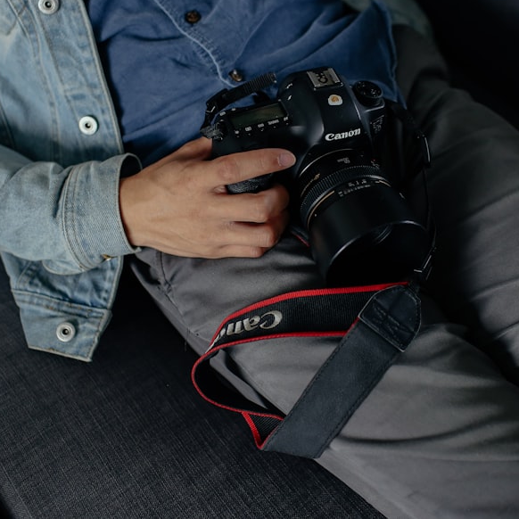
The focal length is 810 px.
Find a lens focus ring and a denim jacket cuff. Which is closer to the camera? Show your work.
Lens focus ring: at (332, 185), depth ≈ 49.5 cm
Denim jacket cuff: at (95, 211), depth ≈ 55.0 cm
Depths: 49.5 < 55.0
Answer: lens focus ring
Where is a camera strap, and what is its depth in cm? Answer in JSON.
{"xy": [341, 372], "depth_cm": 48.6}
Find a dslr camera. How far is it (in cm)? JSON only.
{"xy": [327, 170], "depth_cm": 51.1}
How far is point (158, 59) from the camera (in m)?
0.596
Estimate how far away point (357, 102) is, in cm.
52.3
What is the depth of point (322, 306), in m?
0.505
